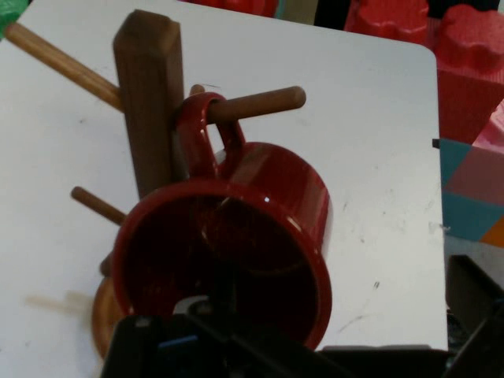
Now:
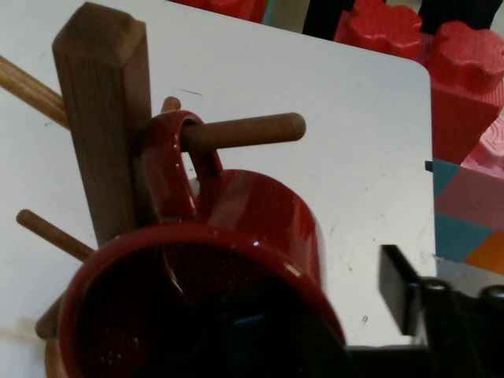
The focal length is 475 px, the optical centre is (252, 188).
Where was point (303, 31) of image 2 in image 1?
[314, 23]
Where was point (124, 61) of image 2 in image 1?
[166, 53]
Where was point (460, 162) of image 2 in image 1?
[472, 142]
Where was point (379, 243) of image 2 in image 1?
[389, 217]
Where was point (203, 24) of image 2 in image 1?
[218, 20]
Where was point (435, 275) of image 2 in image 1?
[442, 242]
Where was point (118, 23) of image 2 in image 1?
[160, 23]
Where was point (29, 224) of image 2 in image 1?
[81, 199]
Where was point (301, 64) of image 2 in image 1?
[311, 53]
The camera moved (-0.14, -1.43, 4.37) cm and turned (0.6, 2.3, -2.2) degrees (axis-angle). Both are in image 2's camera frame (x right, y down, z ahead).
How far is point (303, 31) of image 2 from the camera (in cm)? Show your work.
Match in image 1: (314, 23)
Lens distortion: small
Without the rotation = (314, 23) rotated by (-0.6, -2.3, 2.2) degrees = (301, 31)
Shift in x = 301 − 303 = -2 px, too small to triangulate
Depth by eye ≈ 110.0 cm
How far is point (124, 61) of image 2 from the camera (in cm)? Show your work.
Match in image 1: (166, 53)
Lens distortion: small
Without the rotation = (166, 53) rotated by (-0.6, -2.3, 2.2) degrees = (152, 54)
Shift in x = 152 − 124 = 28 px
Pixels from centre = 152 − 252 = -100 px
Depth = (focal length × move right − pixels from centre × move ahead) / shift = (475 × (-0.14) − (-100) × 4.37) / 28 = (-66.5 − (-437)) / 28 = 370.5 / 28 = 13.2 cm
